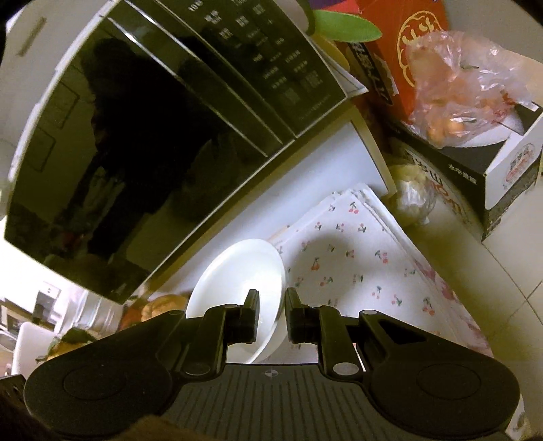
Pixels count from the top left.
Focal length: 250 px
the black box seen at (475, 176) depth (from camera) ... 11.8 in
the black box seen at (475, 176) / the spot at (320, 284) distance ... 12.0 in
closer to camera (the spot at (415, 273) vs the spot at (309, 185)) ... The spot at (415, 273)
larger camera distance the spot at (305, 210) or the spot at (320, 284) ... The spot at (305, 210)
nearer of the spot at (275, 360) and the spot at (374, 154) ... The spot at (275, 360)
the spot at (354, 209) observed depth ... 12.2 in
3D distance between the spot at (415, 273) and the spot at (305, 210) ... 7.7 in
